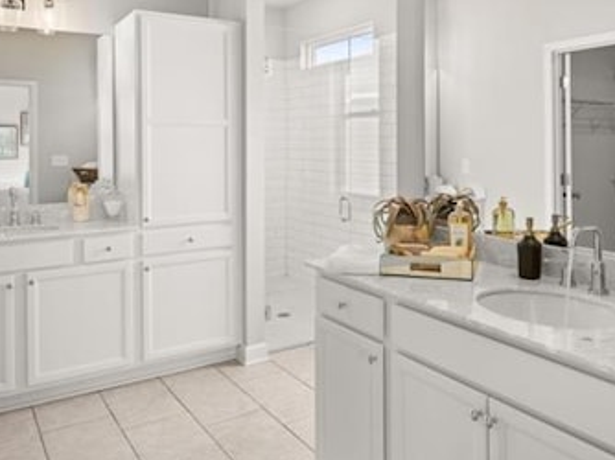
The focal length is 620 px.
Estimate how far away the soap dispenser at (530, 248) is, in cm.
206.4
